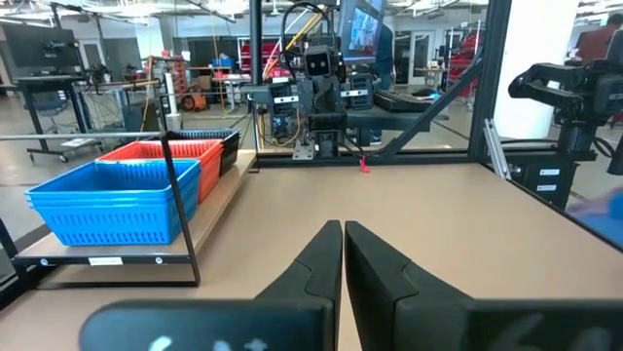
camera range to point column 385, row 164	76.8cm
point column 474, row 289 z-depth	36.2cm
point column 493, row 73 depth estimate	69.9cm
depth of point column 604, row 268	38.7cm
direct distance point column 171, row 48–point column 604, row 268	420.0cm
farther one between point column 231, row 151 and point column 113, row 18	point column 113, row 18
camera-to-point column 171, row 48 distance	367.4cm
